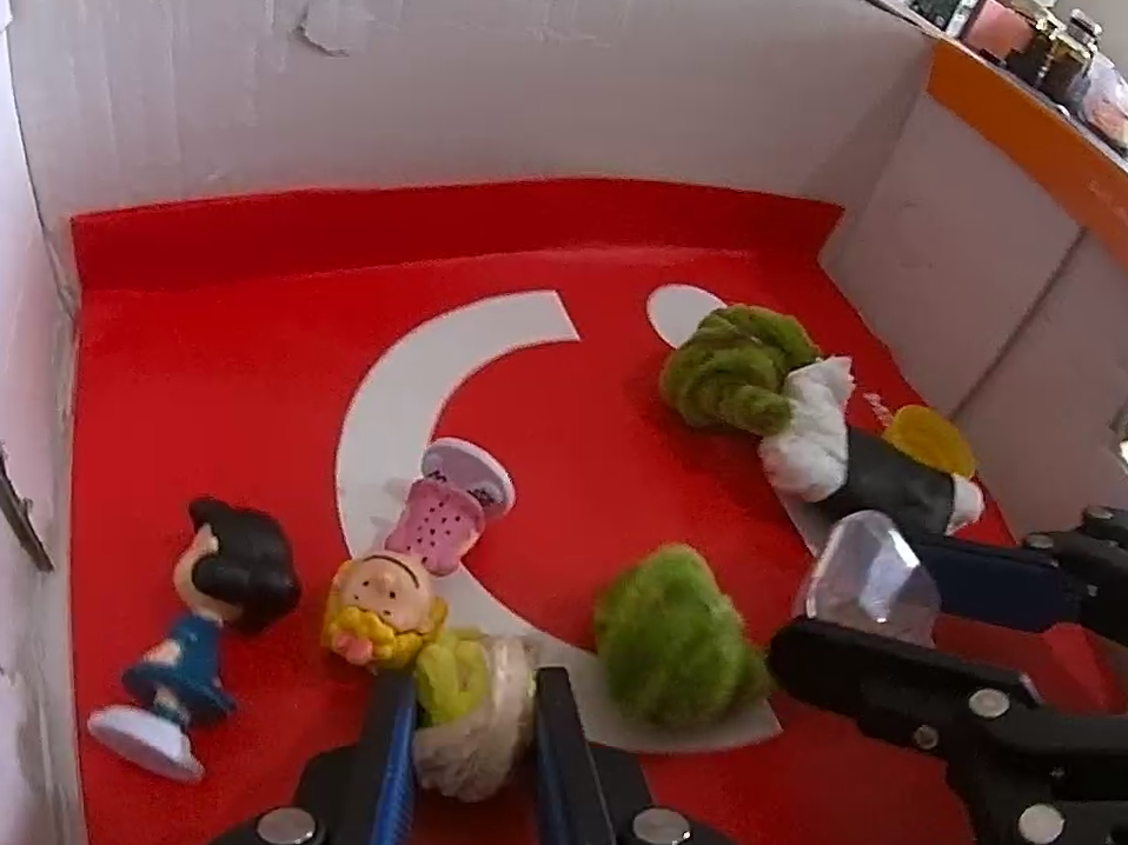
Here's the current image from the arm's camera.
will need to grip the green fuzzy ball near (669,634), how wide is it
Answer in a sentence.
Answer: Measured across, the green fuzzy ball near (669,634) comes to 27 millimetres.
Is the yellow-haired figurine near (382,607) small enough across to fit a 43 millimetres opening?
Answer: yep
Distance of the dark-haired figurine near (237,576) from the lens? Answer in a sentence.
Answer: The camera is separated from the dark-haired figurine near (237,576) by 122 millimetres.
